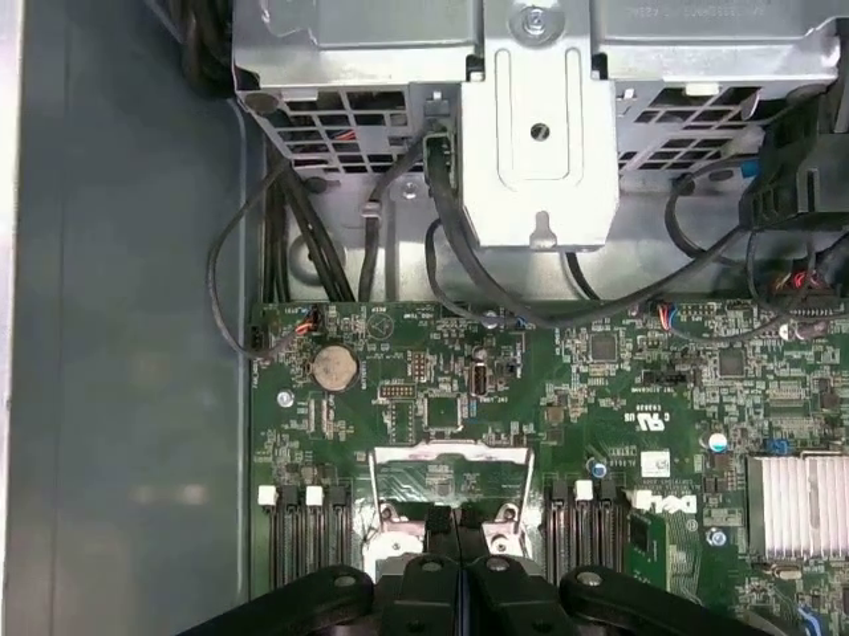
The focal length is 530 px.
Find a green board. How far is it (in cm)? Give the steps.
Pixel: (614, 394)
Endpoints: (250, 453), (748, 474)
Size in pixels = √((748 − 250)² + (474 − 453)²) = 498 px
True size ≈ 22.6 cm
Distance = focal length × true size ÷ size in pixels = 530 × 22.6 ÷ 498 = 24.1 cm
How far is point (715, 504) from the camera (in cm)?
23.5
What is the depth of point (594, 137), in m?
0.162
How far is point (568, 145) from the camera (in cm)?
16.3
